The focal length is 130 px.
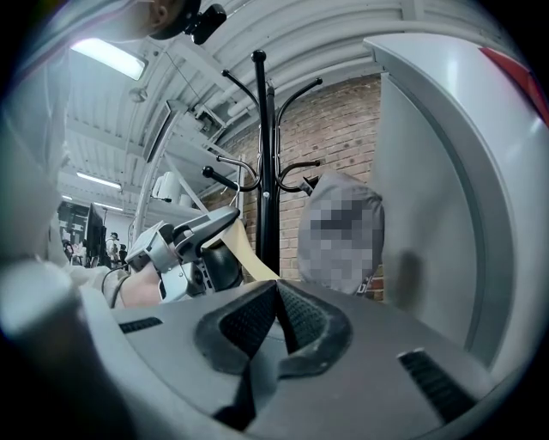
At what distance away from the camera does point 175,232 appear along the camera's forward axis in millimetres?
158

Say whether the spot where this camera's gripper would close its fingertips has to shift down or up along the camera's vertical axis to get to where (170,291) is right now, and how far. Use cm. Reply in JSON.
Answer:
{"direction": "down", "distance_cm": 2.6}

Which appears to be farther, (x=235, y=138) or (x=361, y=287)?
(x=235, y=138)

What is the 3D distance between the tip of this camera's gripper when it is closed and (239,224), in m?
0.109

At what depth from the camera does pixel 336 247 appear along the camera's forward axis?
0.148 m

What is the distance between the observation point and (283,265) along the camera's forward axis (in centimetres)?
77.6

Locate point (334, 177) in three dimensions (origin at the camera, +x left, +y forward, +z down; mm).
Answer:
(-80, 162, -54)

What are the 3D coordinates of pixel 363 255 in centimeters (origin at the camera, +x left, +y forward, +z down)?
(-10.6, 13.6, 4.6)

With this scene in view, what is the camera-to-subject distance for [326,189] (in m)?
0.161

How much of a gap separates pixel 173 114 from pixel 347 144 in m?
1.794

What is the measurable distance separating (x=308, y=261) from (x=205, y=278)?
14.4 centimetres

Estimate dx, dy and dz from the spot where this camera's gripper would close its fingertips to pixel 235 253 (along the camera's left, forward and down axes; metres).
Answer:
(0.050, 0.072, -0.001)

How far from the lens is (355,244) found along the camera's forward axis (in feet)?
0.461

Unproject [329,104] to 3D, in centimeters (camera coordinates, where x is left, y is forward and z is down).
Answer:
(-42.7, 77.7, -88.7)

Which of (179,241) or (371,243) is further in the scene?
(179,241)

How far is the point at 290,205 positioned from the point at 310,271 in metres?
0.686

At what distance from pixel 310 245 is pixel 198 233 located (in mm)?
148

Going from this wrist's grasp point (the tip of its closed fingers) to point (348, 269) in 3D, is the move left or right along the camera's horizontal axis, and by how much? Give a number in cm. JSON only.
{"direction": "right", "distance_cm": 9.6}

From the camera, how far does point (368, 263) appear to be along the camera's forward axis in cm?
13.2

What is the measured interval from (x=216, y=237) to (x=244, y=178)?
0.895 metres

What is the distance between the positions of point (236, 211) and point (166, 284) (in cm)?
13.2

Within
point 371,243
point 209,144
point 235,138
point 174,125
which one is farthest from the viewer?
point 235,138

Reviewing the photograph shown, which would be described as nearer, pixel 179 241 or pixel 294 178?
pixel 179 241

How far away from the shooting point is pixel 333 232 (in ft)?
0.494

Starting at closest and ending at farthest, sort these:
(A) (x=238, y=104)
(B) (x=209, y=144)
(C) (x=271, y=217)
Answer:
1. (C) (x=271, y=217)
2. (B) (x=209, y=144)
3. (A) (x=238, y=104)

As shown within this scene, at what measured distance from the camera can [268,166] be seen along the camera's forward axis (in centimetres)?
27.1

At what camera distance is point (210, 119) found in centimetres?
133.6
